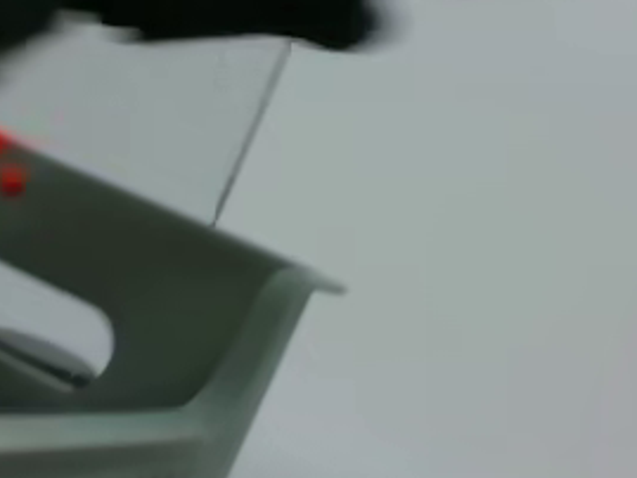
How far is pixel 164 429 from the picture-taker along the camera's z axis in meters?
0.286

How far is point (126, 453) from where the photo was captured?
0.927 feet

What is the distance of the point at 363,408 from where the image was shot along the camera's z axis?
2.880ft

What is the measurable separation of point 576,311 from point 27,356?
0.428m

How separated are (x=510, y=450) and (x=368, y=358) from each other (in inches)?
3.90

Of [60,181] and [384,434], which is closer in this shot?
[60,181]

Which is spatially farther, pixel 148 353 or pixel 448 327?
pixel 448 327

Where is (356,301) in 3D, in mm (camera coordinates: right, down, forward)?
(23, 38, 886)

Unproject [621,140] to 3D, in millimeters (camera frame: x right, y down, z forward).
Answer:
(173, -57, 851)

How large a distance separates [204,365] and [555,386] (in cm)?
47.4

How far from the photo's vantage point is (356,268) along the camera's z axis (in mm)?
888

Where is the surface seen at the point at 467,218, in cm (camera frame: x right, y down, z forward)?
(8.9, -1.2, 87.2)

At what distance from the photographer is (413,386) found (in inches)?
34.26

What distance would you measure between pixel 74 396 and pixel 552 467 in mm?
478

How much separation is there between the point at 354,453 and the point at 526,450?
102 millimetres

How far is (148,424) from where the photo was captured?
28.3cm

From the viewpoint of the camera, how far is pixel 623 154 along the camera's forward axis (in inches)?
33.45

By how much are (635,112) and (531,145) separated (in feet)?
0.199

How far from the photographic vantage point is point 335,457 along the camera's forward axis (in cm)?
87.9

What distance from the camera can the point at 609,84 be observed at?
85.6 cm
